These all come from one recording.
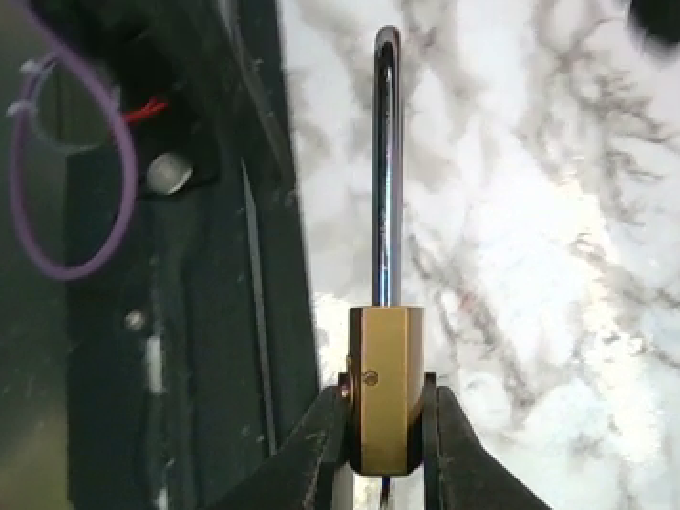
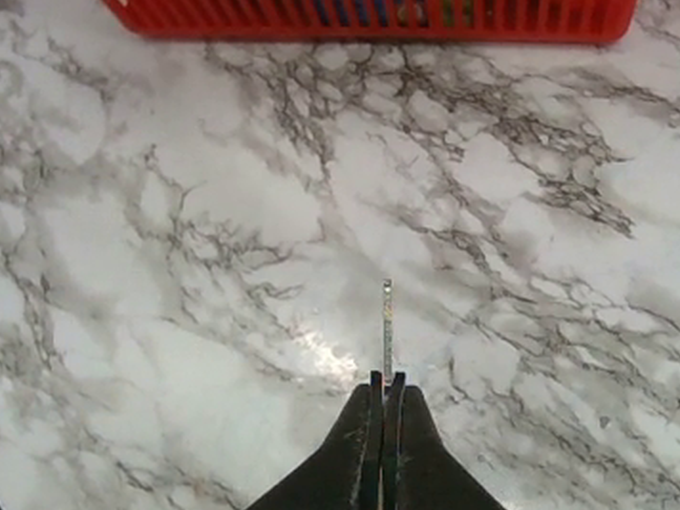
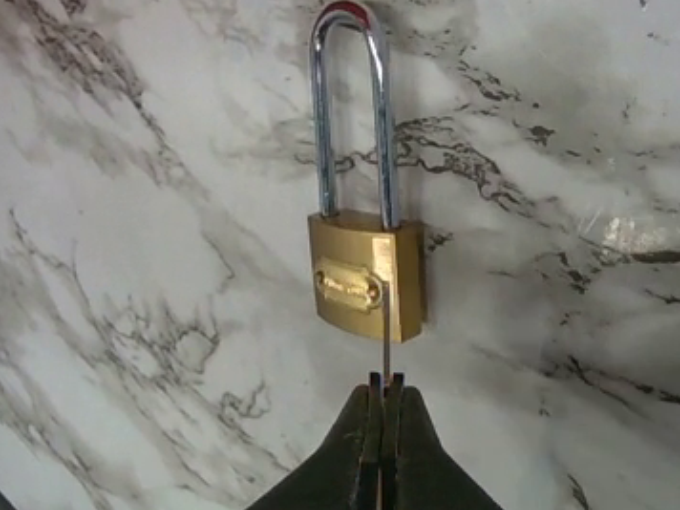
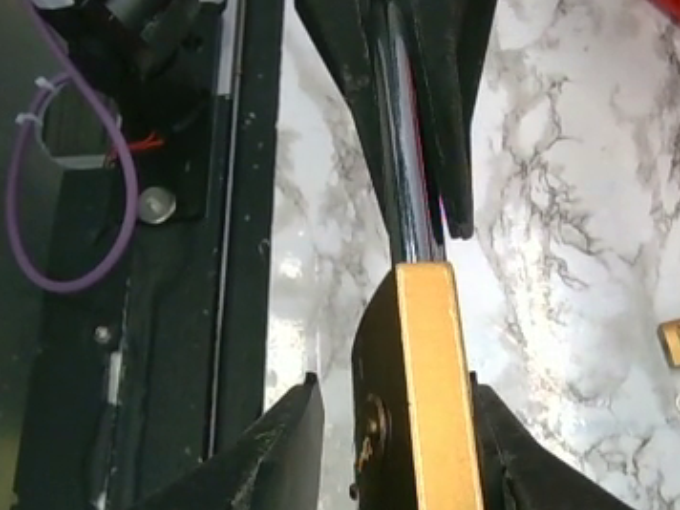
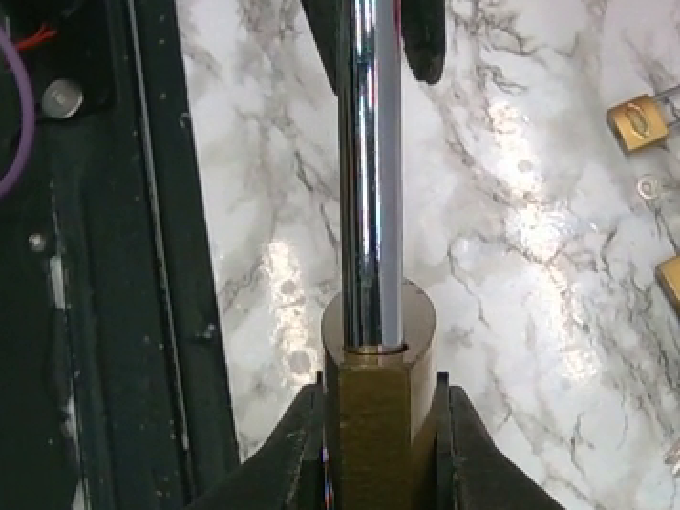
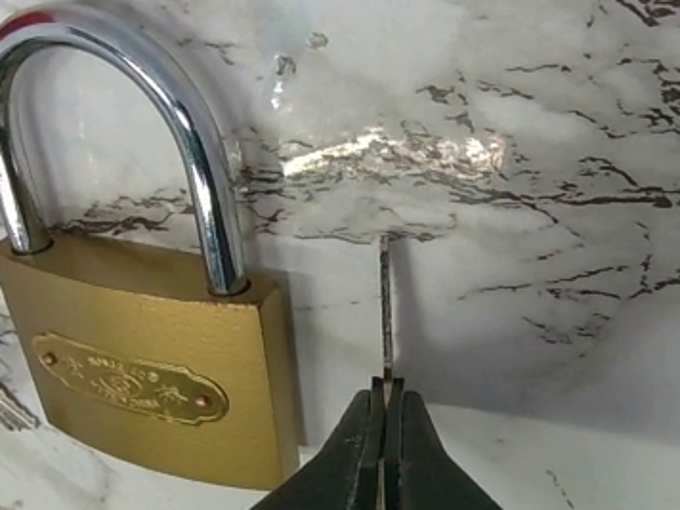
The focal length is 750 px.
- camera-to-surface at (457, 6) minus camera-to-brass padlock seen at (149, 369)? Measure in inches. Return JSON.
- {"estimate_in": -1.7}
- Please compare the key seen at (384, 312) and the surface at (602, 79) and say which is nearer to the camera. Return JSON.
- {"estimate": "surface at (602, 79)"}
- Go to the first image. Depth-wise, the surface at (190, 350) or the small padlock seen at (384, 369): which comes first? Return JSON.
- {"estimate": "small padlock seen at (384, 369)"}
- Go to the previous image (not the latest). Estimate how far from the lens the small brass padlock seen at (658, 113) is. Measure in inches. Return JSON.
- {"estimate_in": 17.1}
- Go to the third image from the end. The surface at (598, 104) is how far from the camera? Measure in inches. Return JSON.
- {"estimate_in": 21.6}
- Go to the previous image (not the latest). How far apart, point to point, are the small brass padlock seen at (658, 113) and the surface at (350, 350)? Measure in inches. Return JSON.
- {"estimate_in": 15.8}
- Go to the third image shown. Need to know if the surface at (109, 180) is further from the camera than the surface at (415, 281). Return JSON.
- {"estimate": true}
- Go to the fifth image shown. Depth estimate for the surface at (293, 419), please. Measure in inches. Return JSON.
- {"estimate_in": 5.0}
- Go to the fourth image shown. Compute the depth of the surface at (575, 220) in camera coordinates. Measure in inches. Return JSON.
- {"estimate_in": 20.2}
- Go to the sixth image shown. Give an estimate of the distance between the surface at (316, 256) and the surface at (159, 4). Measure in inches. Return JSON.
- {"estimate_in": 2.1}
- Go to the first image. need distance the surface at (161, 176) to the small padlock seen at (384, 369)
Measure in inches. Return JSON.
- {"estimate_in": 16.6}
